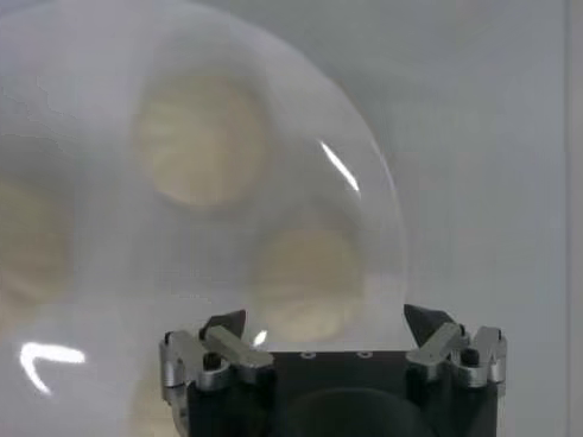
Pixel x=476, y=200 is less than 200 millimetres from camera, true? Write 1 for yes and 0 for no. 0
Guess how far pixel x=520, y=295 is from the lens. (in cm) 34.7
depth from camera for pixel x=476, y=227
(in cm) 32.9
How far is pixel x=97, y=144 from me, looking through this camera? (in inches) 9.1
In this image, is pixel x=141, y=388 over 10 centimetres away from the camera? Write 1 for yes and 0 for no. 1
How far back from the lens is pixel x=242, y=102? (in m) 0.252
